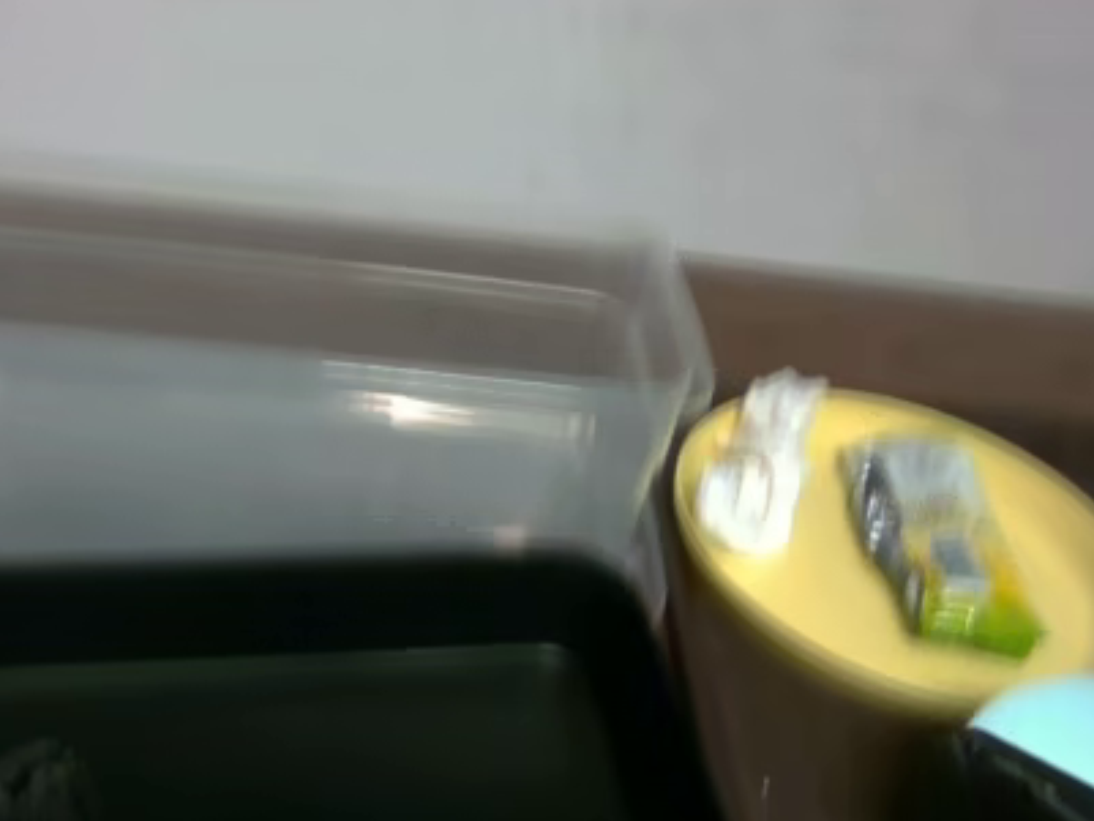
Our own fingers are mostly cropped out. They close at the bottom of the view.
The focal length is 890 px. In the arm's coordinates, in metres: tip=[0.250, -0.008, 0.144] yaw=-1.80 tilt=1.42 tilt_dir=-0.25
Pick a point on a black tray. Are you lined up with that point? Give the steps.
Black tray: at (380, 743)
Spot straight below the gripper: below the image
Offset right in the image ≈ -0.018 m
Offset up in the image ≈ 0.115 m
Image right, in the arm's axes = (cos(yaw), sin(yaw)) = (cos(-1.80), sin(-1.80)) = (-0.227, -0.974)
Image up, in the arm's axes = (-sin(yaw), cos(yaw)) = (0.974, -0.227)
Move = offset right × image right + offset up × image up = -0.018 × (-0.227, -0.974) + 0.115 × (0.974, -0.227) = (0.116, -0.009) m
Target = tip + move = (0.250, -0.008) + (0.116, -0.009) = (0.366, -0.017) m
Distance to move = √(0.116² + (-0.009)²) = 0.116 m
Lined up (within 0.02 m)? 0.116 ≥ 0.02, so no
